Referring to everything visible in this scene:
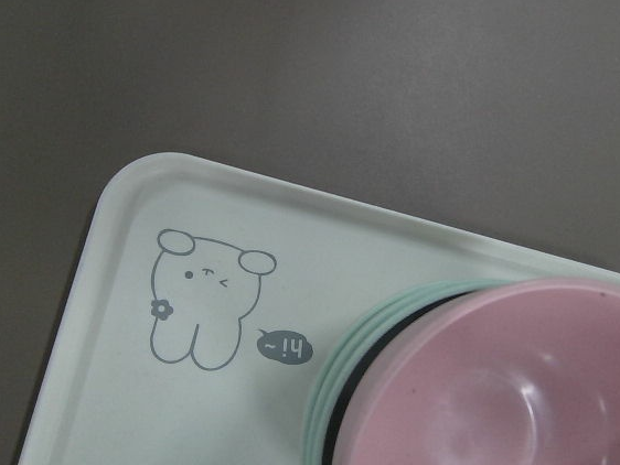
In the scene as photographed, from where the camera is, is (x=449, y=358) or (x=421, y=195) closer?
(x=449, y=358)

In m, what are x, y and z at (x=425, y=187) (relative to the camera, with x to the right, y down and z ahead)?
(0.063, -0.025, 0.283)

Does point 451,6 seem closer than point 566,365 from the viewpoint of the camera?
No

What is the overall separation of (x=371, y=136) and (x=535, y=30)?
0.127m

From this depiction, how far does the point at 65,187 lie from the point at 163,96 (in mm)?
66

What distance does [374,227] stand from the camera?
27.1cm

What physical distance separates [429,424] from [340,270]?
8.6cm

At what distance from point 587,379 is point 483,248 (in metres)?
0.089

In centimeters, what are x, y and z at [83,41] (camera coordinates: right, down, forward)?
(-11.4, -9.6, 25.4)

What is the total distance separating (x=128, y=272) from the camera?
0.244 meters

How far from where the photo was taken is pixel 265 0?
0.277m

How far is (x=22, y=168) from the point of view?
242 millimetres

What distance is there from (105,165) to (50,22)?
78 mm

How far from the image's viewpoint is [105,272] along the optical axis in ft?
0.788

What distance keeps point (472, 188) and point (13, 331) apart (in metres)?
0.244

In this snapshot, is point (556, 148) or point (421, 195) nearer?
point (421, 195)

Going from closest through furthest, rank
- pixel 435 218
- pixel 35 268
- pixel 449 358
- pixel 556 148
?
pixel 449 358 < pixel 35 268 < pixel 435 218 < pixel 556 148

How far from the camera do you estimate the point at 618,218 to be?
1.006ft

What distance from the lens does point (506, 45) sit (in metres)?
0.305

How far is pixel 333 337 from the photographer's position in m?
0.261

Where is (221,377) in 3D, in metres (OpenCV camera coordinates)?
(-0.043, 0.070, 0.247)

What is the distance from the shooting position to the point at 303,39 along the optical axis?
0.279 metres

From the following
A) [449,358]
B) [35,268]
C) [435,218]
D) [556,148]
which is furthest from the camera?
[556,148]
